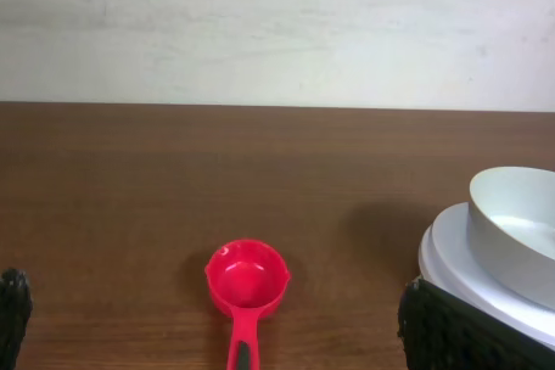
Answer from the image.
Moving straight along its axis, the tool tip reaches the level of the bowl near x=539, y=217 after 191 mm.
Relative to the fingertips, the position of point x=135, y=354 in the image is lower.
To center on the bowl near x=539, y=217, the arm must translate right.
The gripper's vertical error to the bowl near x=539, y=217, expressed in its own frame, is 109 mm down.
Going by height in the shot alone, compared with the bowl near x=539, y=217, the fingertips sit lower.
